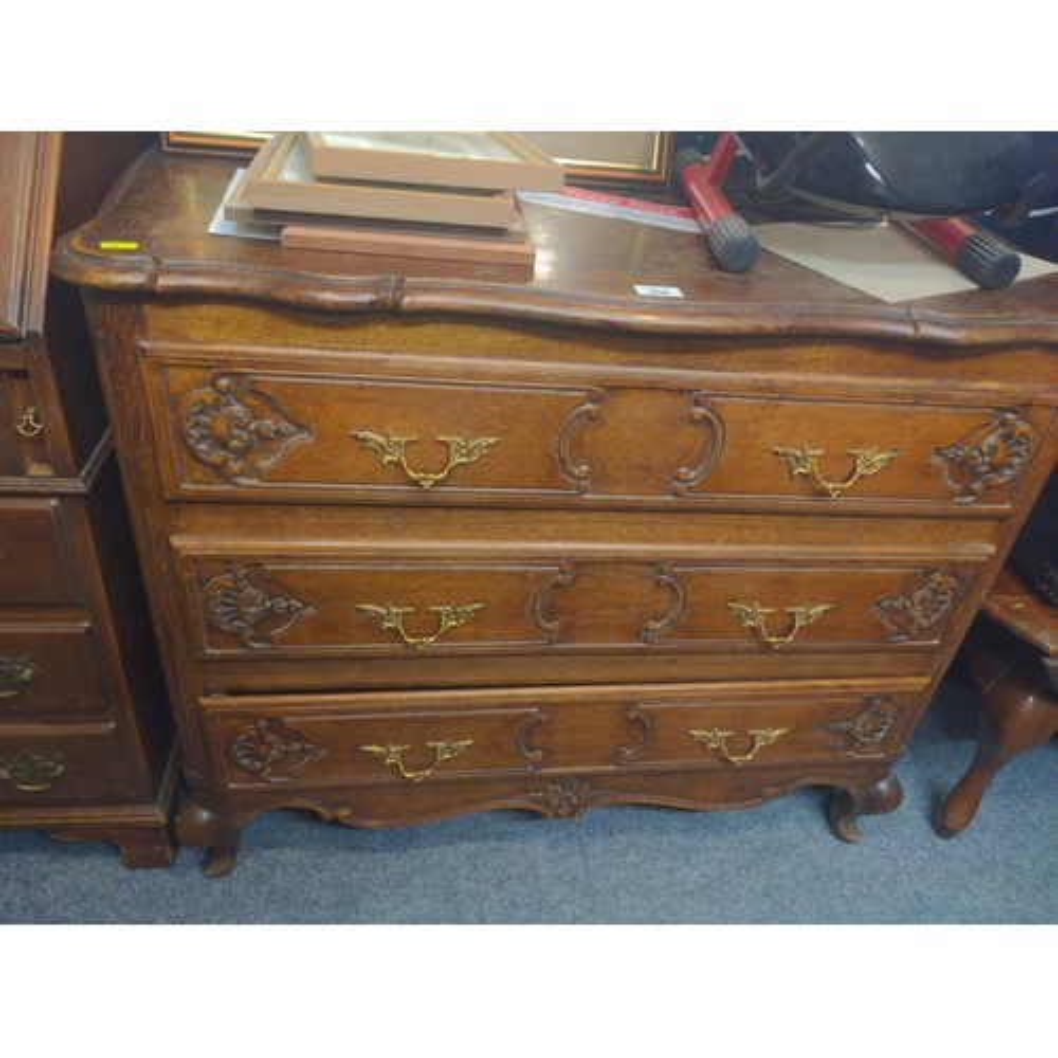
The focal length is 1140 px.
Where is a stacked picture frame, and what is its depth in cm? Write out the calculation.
Location: (394, 195)
Edge pixels: (233, 191), (555, 191)
Apparent span = 555 - 233 = 322 px
Actual span ≈ 34.0 cm
Depth = focal length · actual span / apparent span = 1140 · 34.0 / 322 = 120.4 cm
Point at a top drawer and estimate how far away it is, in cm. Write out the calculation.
Location: (572, 443)
Edge pixels: (159, 424), (1029, 462)
Apparent span = √((1029 - 159)² + (462 - 424)²) = 871 px
Actual span ≈ 98.4 cm
Depth = focal length · actual span / apparent span = 1140 · 98.4 / 871 = 128.8 cm
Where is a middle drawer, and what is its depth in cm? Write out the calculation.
Location: (555, 602)
Edge pixels: (187, 602), (961, 602)
Apparent span = 961 - 187 = 774 px
Actual span ≈ 96.3 cm
Depth = focal length · actual span / apparent span = 1140 · 96.3 / 774 = 141.8 cm
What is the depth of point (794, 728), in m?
1.592
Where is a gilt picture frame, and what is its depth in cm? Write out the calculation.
Location: (610, 155)
Edge pixels: (519, 134), (671, 163)
Apparent span = √((671 - 519)² + (163 - 134)²) = 155 px
Actual span ≈ 20.2 cm
Depth = focal length · actual span / apparent span = 1140 · 20.2 / 155 = 148.6 cm
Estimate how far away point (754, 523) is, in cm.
137.9
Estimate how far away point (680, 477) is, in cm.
131.5
